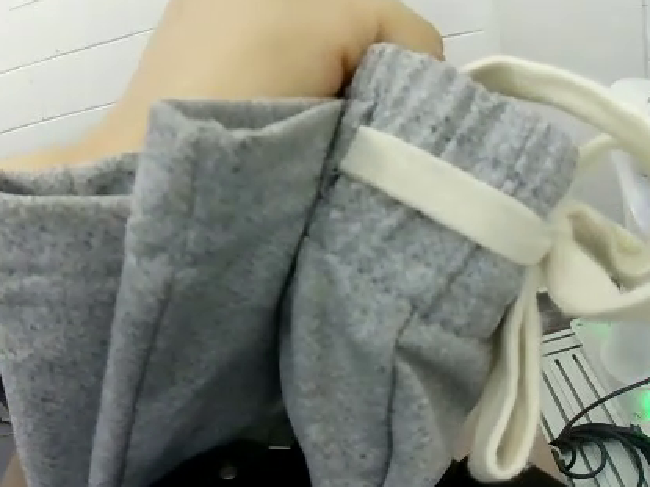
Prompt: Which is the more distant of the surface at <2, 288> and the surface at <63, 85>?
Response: The surface at <63, 85>.

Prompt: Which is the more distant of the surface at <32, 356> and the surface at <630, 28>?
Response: The surface at <630, 28>.

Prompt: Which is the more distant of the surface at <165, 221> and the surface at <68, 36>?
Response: The surface at <68, 36>.

